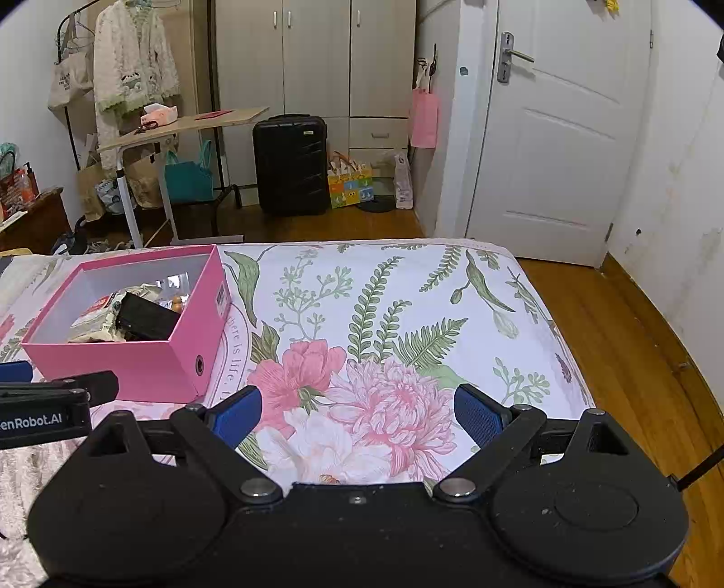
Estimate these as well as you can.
Of the bed at x=407, y=308 and the white door at x=557, y=136, the camera is closer to the bed.
Ranking point x=442, y=316 and the wooden floor at x=634, y=344 by depth, the farther comes out as the wooden floor at x=634, y=344.
Checking point x=224, y=196 against point x=380, y=287, the one with less depth is point x=380, y=287.
Point x=384, y=309 lies at roughly 501 mm from the camera.
Comparing point x=469, y=64 with point x=126, y=386, the object at greater depth is point x=469, y=64.
The camera sees point x=285, y=457 at a depth of 320 mm.
The white door at x=557, y=136 and the wooden floor at x=634, y=344 sit about 936 mm from each other.
